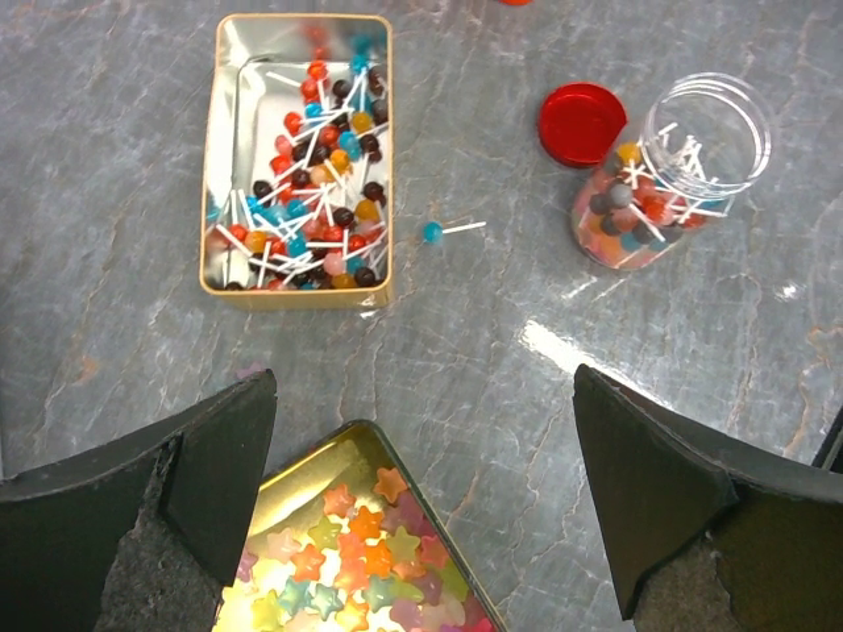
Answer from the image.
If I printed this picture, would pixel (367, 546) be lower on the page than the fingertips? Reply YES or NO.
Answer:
YES
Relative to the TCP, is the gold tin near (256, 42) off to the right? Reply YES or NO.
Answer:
NO
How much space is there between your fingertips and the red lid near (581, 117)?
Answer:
12.2 inches
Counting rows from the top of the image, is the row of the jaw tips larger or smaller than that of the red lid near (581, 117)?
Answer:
larger
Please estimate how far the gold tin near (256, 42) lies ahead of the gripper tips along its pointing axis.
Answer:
11.9 inches
